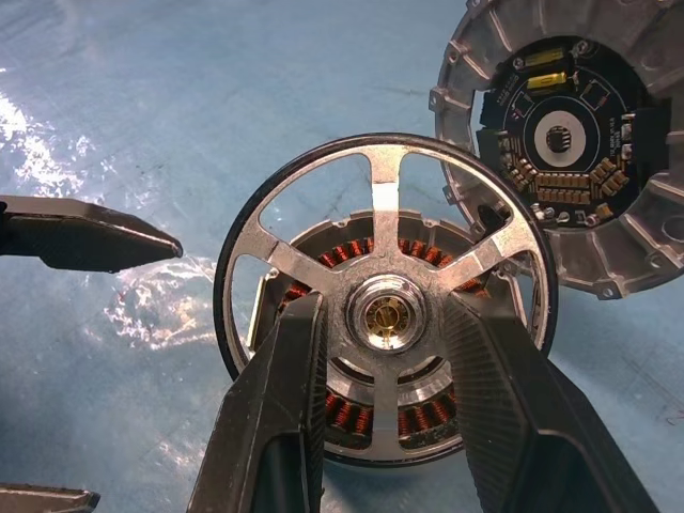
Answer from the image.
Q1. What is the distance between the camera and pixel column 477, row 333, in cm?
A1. 7.7 centimeters.

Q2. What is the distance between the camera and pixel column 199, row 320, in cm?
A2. 18.8 centimeters.

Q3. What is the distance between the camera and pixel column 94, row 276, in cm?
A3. 20.6 centimeters.

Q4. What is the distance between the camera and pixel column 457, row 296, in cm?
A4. 8.9 centimeters.

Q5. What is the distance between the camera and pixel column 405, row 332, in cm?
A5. 10.0 centimeters.

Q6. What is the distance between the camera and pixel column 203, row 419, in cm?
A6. 16.1 centimeters.

